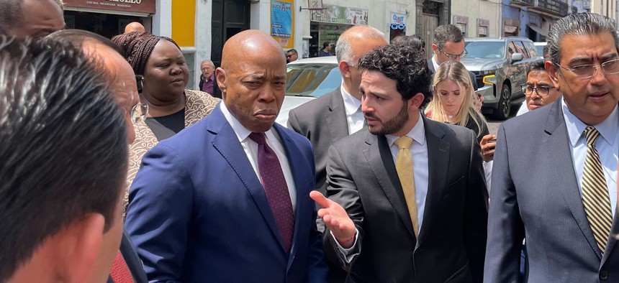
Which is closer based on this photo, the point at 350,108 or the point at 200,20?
the point at 350,108

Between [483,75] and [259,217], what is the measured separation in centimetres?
1204

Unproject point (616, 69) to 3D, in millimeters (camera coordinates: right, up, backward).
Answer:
(1262, 297, -2611)

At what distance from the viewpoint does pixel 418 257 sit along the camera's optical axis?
2.94 metres

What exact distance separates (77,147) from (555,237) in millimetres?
2102

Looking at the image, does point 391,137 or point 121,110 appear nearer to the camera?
point 121,110

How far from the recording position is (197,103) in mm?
3564

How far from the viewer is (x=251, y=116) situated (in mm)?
2484

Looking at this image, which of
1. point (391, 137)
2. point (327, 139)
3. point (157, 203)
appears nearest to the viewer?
point (157, 203)

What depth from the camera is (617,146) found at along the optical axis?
256 cm

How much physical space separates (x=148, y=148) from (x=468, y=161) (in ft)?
5.10

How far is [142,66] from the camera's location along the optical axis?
3551mm

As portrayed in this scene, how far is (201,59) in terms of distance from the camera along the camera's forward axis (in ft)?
53.1

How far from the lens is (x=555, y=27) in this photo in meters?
2.75

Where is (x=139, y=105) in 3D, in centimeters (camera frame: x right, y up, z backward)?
(-86, 18, -322)

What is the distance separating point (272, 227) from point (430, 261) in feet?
3.17

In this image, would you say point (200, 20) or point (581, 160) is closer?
point (581, 160)

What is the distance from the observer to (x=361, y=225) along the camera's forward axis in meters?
2.98

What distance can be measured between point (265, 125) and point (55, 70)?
5.57 feet

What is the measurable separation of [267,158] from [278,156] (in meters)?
0.09

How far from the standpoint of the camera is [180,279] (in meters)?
2.28

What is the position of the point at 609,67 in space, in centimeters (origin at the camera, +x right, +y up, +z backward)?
(122, 30, -259)

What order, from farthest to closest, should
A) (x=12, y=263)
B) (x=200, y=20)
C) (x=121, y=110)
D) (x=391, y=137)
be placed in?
(x=200, y=20), (x=391, y=137), (x=121, y=110), (x=12, y=263)
